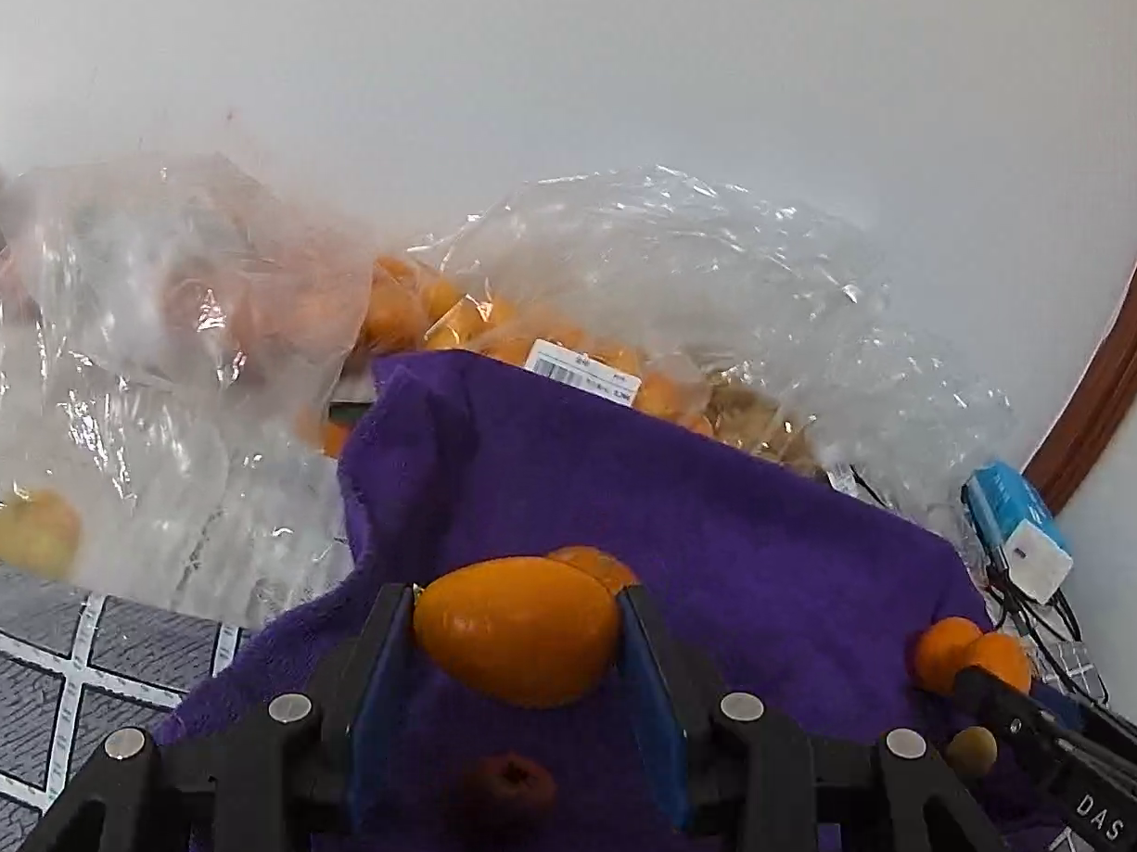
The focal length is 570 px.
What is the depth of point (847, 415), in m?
0.323
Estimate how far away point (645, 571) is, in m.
0.227
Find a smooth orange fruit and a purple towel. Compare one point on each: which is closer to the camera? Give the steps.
Smooth orange fruit: at (525, 631), depth ≈ 10.2 cm
Purple towel: at (803, 590), depth ≈ 25.3 cm
Compare the depths: 10.2 < 25.3
Answer: smooth orange fruit
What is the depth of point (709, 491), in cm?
26.5
